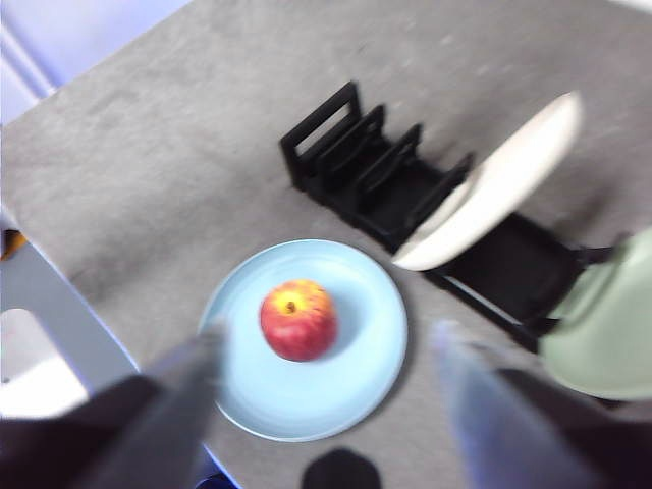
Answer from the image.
fingertips to the apple along approach axis ... 22.8 cm.
sideways alignment to the apple ... Left: 3.0 cm.
